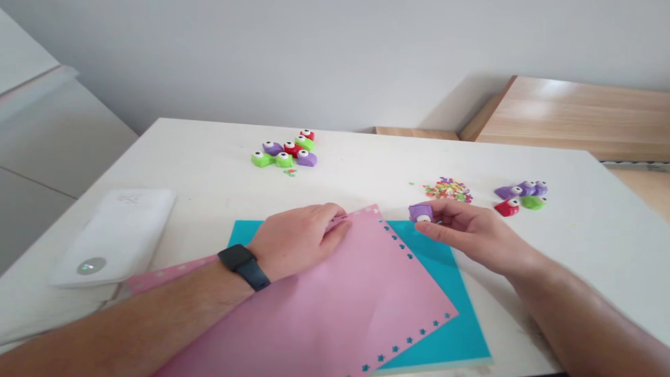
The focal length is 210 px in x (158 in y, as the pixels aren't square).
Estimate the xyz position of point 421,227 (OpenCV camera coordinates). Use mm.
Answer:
(99, 59, 232)

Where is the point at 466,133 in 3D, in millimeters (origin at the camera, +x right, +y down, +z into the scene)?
(584, -324, 908)

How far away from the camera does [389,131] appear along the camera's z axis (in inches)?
37.87

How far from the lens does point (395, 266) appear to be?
0.851ft

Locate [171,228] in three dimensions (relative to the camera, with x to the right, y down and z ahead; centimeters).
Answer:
(-20.7, 6.9, 29.5)

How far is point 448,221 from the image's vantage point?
273 mm

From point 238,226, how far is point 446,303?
29.5 cm

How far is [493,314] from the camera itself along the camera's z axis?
22.7cm

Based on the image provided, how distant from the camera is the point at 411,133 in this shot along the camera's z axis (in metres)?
0.95

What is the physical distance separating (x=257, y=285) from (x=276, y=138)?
0.33 metres

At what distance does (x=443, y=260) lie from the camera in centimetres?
26.9

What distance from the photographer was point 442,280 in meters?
0.25

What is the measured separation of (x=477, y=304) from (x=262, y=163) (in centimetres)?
40.6

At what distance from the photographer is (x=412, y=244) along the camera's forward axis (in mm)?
281

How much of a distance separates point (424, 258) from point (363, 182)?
0.19m

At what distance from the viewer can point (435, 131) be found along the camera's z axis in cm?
97.0

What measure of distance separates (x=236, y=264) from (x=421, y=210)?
0.21m

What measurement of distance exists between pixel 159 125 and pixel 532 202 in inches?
27.25
